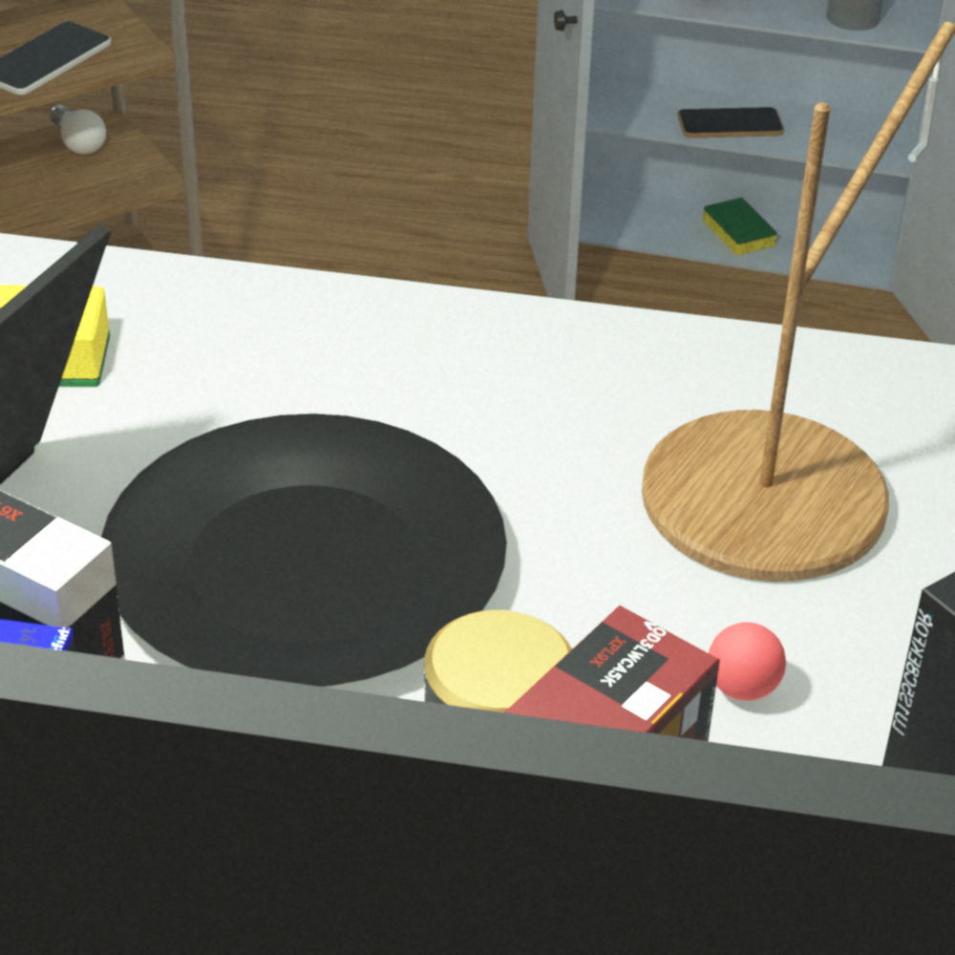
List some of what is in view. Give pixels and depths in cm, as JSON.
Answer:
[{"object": "plate", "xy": [304, 548], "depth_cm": 120.3}, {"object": "hex key", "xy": [926, 120], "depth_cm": 125.1}]

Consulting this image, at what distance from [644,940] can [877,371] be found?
84.0 centimetres

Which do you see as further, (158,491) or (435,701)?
(158,491)

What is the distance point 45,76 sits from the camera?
2.403m

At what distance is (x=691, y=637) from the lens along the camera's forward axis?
1.160 metres

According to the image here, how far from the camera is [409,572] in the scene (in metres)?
1.190

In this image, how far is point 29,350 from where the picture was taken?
112.8cm

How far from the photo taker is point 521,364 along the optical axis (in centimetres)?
135.0

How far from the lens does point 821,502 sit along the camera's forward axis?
4.035 ft

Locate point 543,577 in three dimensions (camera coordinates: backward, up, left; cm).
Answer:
(-119.5, -5.8, -3.9)

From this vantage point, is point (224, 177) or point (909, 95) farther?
point (224, 177)

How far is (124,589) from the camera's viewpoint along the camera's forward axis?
1154 millimetres

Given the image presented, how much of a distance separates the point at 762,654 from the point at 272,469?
1.090 ft

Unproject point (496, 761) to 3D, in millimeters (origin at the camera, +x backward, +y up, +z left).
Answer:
(-532, -74, -5)

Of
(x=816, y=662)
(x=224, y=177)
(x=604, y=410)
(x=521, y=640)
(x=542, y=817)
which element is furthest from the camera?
(x=224, y=177)

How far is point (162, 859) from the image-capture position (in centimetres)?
57.8

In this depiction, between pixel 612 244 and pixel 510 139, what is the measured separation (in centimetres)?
34.4

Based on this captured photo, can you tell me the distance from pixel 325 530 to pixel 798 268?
1.038ft
